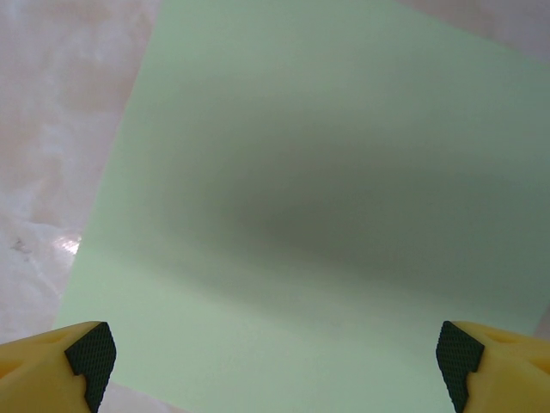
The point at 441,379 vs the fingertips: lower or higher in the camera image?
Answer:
Lower.
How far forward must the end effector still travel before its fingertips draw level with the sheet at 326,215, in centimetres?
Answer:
Approx. 5.9 centimetres.
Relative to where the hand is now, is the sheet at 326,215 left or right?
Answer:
Right.
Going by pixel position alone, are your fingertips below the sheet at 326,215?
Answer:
Yes.
